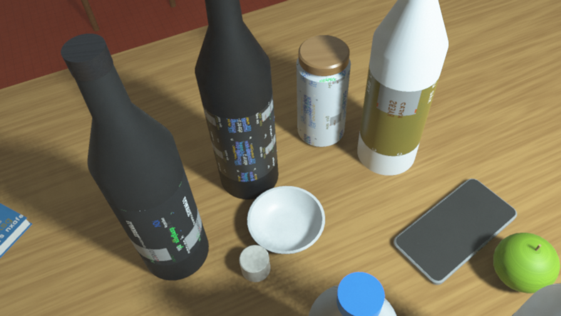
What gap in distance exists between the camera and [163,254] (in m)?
0.491

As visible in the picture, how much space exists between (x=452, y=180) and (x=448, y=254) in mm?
110

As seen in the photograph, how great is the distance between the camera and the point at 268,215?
22.92 inches

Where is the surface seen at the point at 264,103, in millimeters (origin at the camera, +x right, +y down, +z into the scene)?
(-16, -55, 489)

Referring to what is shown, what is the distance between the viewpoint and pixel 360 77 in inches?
28.74

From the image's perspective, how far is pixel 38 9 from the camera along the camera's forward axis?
2.383m

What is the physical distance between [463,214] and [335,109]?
19.7cm

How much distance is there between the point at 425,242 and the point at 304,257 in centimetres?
13.9

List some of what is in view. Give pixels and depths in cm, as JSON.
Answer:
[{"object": "cylinder", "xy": [255, 263], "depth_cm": 52.1}, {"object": "bottle", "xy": [137, 167], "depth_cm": 38.8}, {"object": "jar", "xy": [322, 89], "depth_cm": 56.0}, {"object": "phone", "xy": [454, 231], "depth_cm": 55.7}]

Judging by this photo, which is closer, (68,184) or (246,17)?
(68,184)

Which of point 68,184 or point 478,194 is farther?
point 68,184

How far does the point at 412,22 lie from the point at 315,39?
0.143m

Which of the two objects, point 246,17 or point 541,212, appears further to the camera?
point 246,17

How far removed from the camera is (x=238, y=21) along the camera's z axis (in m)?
0.427

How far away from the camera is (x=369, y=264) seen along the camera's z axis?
544 millimetres

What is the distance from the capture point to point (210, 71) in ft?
1.482

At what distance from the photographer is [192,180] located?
0.626 metres

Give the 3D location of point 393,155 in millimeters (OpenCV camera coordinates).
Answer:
(138, -3, 584)
